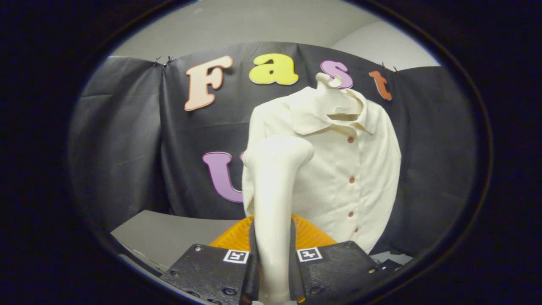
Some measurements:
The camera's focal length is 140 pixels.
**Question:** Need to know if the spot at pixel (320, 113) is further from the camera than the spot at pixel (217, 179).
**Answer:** no

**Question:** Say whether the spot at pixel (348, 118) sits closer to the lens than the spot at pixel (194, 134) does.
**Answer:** yes

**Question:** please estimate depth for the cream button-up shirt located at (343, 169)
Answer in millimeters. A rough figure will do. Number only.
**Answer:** 259

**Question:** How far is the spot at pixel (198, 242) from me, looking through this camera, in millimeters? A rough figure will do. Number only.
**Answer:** 267

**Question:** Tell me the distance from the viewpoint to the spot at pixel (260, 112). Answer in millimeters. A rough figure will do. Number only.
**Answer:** 272

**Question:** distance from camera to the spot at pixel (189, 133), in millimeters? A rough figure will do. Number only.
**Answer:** 557

